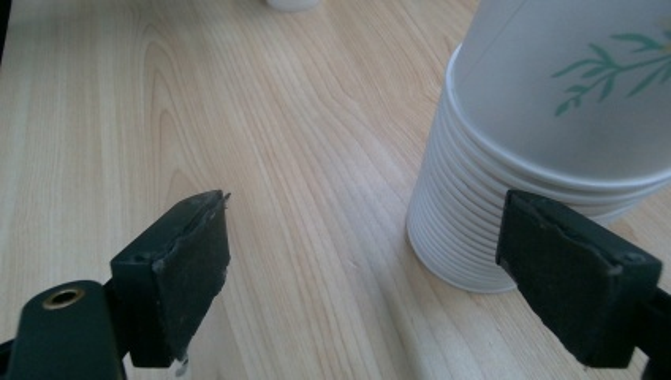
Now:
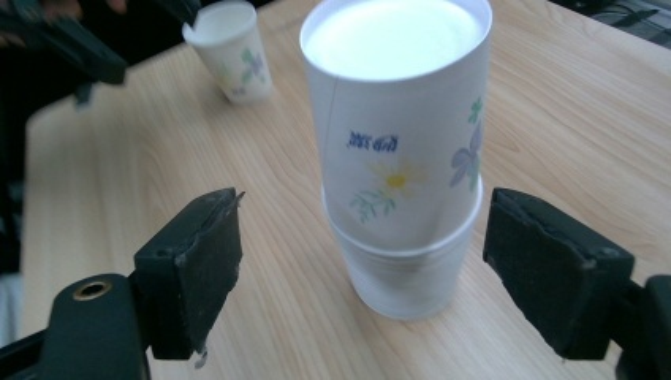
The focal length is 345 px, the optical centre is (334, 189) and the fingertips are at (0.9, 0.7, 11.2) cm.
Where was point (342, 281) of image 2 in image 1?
[394, 229]
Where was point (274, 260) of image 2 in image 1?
[309, 194]
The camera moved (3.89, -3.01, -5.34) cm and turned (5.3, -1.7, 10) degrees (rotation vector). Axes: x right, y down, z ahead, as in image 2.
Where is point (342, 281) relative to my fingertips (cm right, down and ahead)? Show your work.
Same point in image 1: (394, 229)
Lens distortion: small
Corrected for the turn = (394, 229) rotated by (-5.3, 1.7, -10) degrees = (414, 250)
Disparity in x = 414 - 342 = 72 px
Pixels from centre = 414 - 334 = 80 px
Depth = (focal length × move right - pixels from centre × move ahead) / disparity = (345 × 3.89 - 80 × (-5.34)) / 72 = (1342.05 - (-427.2)) / 72 = 1769.25 / 72 = 24.6 cm
Right of the camera = (x - centre x) × depth / focal length = (342 - 334) × 24.6 / 345 = 0.6 cm
Down from the camera = (y - centre y) × depth / focal length = (281 - 189) × 24.6 / 345 = 6.6 cm
Offset = (right, down, depth) - fingertips = (0.6, 6.6, 24.6) - (0.9, 0.7, 11.2) = (-0.3, 5.9, 13.4) cm
Would closing now pinch that exact spot? no
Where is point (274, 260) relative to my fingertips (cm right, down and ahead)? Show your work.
Same point in image 1: (309, 194)
Lens distortion: small
Corrected for the turn = (309, 194) rotated by (-5.3, 1.7, -10) degrees = (323, 229)
Disparity in x = 323 - 274 = 49 px
Pixels from centre = 323 - 334 = -11 px
Depth = (focal length × move right - pixels from centre × move ahead) / disparity = (345 × 3.89 - (-11) × (-5.34)) / 49 = (1342.05 - 58.74) / 49 = 1283.31 / 49 = 26.2 cm
Right of the camera = (x - centre x) × depth / focal length = (274 - 334) × 26.2 / 345 = -4.6 cm
Down from the camera = (y - centre y) × depth / focal length = (260 - 189) × 26.2 / 345 = 5.4 cm
Offset = (right, down, depth) - fingertips = (-4.6, 5.4, 26.2) - (0.9, 0.7, 11.2) = (-5.5, 4.7, 15.0) cm
Would closing now pinch that exact spot? no
